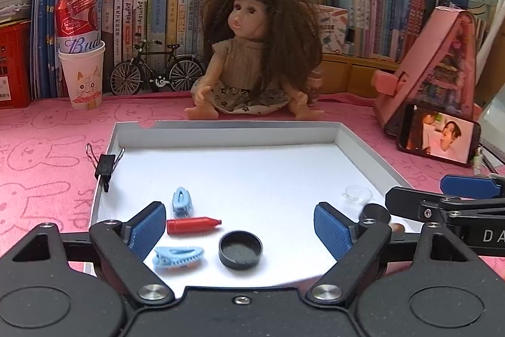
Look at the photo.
Prompt: Judging by the image, how wide do you think the black round cap at (241, 249) is, in inches? Just the number.
Response: 1.3

Prompt: Find the can and give the pixel.
Response: (78, 22)

Prompt: Locate a doll and estimate the distance from the camera (inches).
Response: (256, 56), 17.8 in

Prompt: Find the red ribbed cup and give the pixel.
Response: Not in frame.

